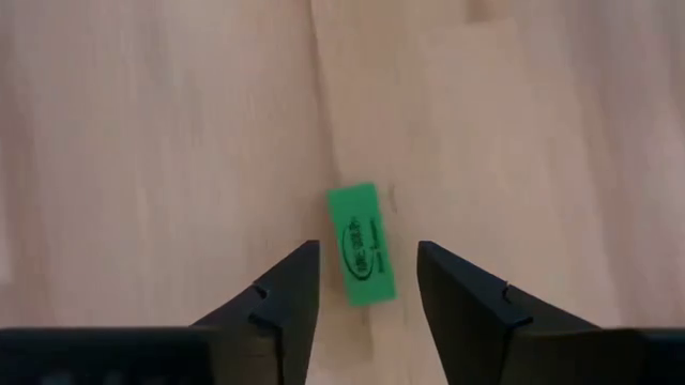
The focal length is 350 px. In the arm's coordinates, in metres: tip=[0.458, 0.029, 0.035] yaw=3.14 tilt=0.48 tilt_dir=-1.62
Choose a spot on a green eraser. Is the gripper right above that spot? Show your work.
Green eraser: pixel (360, 243)
Going straight down, the gripper lands at: (365, 251)
Gap right in the image ≈ -0.002 m
Gap up in the image ≈ 0.003 m
Image right, in the arm's axes = (cos(yaw), sin(yaw)) = (cos(3.14), sin(3.14)) = (-1.000, 0.002)
Image up, in the arm's axes = (-sin(yaw), cos(yaw)) = (-0.002, -1.000)
Move = gap right × image right + gap up × image up = -0.002 × (-1.000, 0.002) + 0.003 × (-0.002, -1.000) = (0.002, -0.003) m
Goal = tip + move = (0.458, 0.029) + (0.002, -0.003) = (0.460, 0.026) m
Length of the move = √(0.002² + (-0.003)²) = 0.004 m
Lined up (within 0.02 m)? 0.004 < 0.02, so yes
